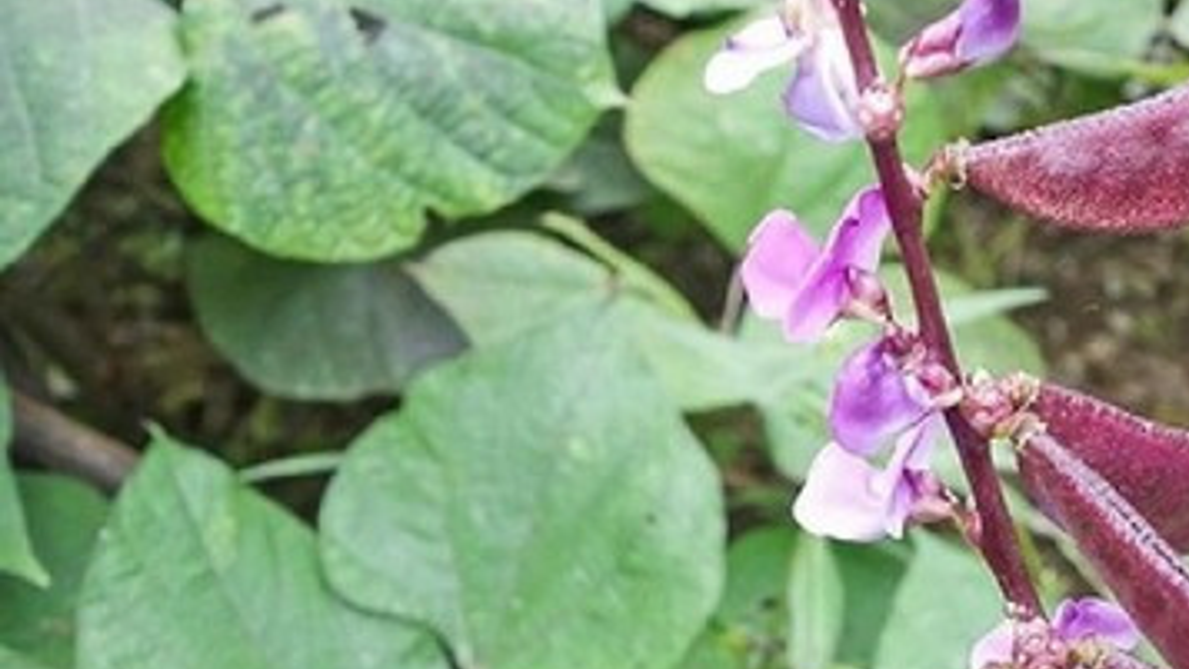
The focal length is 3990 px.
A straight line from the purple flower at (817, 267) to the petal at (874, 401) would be 0.02 m long.
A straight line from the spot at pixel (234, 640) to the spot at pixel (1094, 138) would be 0.36 m long.
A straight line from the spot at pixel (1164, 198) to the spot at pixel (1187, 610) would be 0.07 m long.
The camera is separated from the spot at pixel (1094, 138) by 0.61 m.
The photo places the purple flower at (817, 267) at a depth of 0.61 m.
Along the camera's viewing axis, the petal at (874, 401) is 0.62 m out.
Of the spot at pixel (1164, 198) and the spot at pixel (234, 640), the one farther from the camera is the spot at pixel (234, 640).
